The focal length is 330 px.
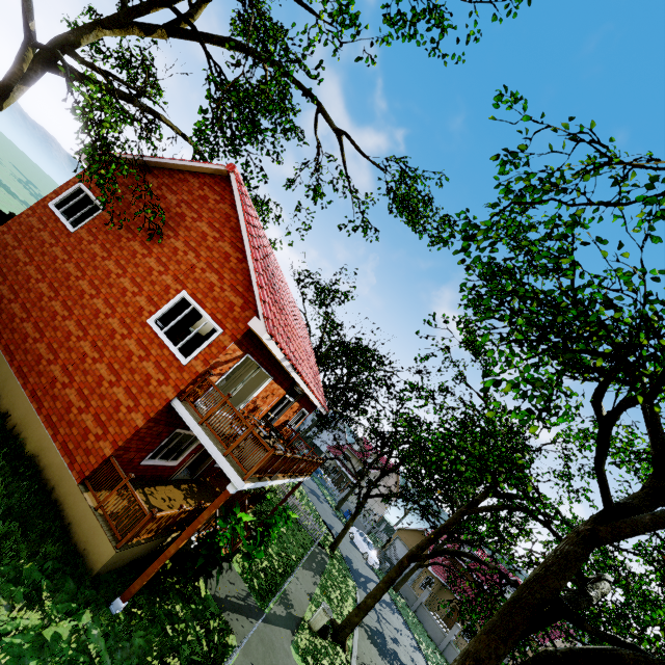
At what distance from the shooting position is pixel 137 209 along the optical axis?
11.7 metres

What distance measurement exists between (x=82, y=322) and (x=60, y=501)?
4.92 meters

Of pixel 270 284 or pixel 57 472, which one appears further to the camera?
pixel 270 284

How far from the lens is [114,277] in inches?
417

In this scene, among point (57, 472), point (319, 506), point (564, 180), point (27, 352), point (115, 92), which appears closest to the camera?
point (564, 180)

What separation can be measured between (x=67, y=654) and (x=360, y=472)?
51.2 metres

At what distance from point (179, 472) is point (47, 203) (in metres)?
11.0

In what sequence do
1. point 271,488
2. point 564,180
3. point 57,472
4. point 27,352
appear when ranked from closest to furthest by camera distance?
1. point 564,180
2. point 57,472
3. point 27,352
4. point 271,488

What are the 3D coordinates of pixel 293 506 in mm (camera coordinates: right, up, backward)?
(-3065, -13691, -26156)

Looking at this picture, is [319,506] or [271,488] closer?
[271,488]

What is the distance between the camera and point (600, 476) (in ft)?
18.6

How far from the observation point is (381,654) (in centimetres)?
1798

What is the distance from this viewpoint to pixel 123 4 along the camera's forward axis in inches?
441

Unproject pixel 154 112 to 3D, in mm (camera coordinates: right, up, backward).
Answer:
(-7047, 8690, -13148)

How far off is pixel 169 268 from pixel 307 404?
1124cm

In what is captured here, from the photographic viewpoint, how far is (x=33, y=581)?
634 centimetres

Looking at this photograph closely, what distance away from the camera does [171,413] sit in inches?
367

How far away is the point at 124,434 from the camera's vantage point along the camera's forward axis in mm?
8609

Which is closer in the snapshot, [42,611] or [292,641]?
[42,611]

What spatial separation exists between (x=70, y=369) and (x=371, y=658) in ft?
63.0

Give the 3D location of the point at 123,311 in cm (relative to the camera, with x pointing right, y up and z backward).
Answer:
(-635, 65, -1008)

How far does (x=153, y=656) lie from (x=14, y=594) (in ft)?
10.5

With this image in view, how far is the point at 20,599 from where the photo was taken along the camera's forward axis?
6.07 meters
